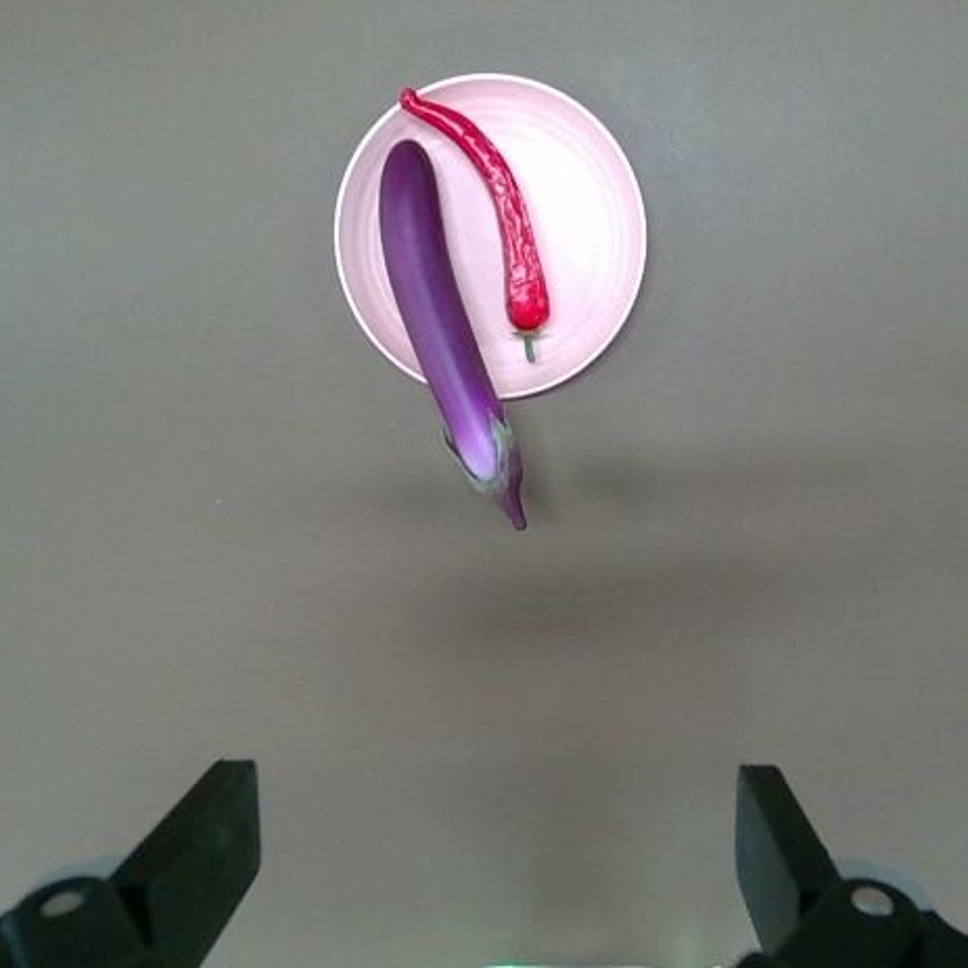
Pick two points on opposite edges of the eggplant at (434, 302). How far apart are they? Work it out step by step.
True size ≈ 22.1 cm
Endpoints: (389, 151), (494, 499)
Apparent size = √((494 − 389)² + (499 − 151)²) = 363 px
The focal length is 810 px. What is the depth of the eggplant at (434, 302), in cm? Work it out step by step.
Distance = focal length × true size ÷ apparent size = 810 × 22.1 ÷ 363 = 49.3 cm
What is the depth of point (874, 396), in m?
0.538
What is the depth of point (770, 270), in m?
0.525
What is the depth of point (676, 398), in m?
0.548
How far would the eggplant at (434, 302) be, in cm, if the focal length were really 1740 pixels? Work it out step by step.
Distance = focal length × true size ÷ apparent size = 1740 × 22.1 ÷ 363 = 105.9 cm
